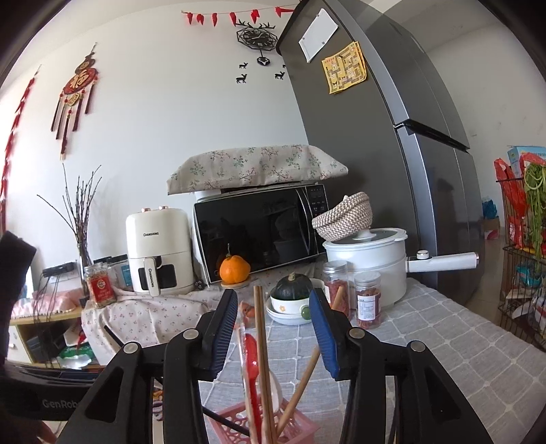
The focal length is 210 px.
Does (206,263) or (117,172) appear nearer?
(206,263)

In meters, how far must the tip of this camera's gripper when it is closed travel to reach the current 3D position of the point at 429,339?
0.361

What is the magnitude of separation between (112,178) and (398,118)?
1.173m

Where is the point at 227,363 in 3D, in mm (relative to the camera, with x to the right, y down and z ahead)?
(-96, 249, 367)

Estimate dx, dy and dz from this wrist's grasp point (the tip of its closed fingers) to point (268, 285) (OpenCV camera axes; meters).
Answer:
(-0.021, 0.106, 0.532)

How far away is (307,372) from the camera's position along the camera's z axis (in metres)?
0.143

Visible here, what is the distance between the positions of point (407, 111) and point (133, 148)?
3.680ft

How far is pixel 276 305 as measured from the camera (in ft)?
1.654

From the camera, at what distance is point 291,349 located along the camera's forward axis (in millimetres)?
392

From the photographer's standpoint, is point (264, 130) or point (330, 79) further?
point (264, 130)

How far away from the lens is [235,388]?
291 mm

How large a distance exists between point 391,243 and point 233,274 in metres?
0.382

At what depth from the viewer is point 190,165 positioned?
533mm

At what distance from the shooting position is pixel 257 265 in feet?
2.114

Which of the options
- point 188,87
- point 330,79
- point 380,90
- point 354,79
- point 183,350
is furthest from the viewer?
point 188,87

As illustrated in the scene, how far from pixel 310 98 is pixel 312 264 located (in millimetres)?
830

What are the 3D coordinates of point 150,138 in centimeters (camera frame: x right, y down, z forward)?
(-58.8, -48.3, 78.7)

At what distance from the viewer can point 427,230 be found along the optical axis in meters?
0.526

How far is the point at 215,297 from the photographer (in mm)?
609

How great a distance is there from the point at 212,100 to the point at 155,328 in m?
1.052

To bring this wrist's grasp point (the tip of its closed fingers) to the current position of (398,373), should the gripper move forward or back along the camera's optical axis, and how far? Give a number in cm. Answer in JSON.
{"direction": "back", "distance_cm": 7.2}

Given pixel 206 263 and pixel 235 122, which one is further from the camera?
pixel 235 122

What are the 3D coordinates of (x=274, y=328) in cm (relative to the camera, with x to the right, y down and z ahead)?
(0.1, 21.9, 49.2)

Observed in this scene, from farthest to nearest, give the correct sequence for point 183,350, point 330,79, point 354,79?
point 330,79 > point 354,79 > point 183,350

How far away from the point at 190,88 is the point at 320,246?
1.036 meters

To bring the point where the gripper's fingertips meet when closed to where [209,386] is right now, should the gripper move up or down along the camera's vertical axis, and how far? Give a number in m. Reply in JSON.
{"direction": "down", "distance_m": 0.224}

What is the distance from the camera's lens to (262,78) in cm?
96.3
